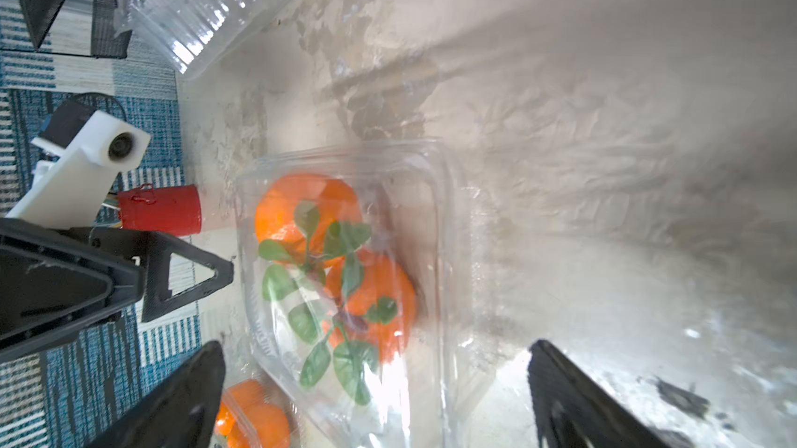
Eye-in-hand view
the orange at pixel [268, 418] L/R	left
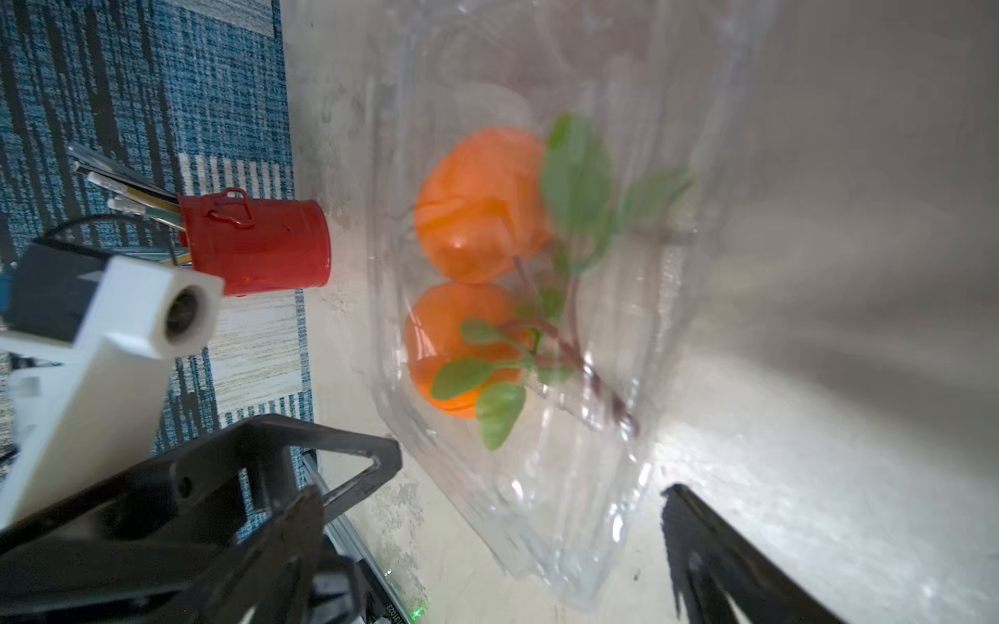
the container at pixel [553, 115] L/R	right
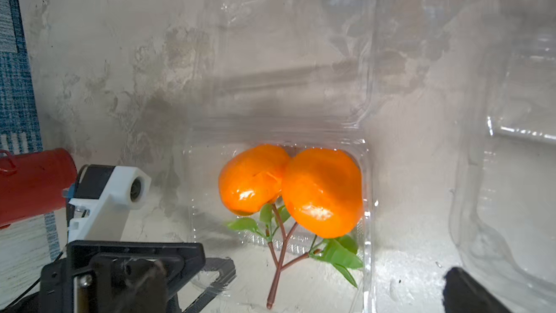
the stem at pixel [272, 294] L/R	left
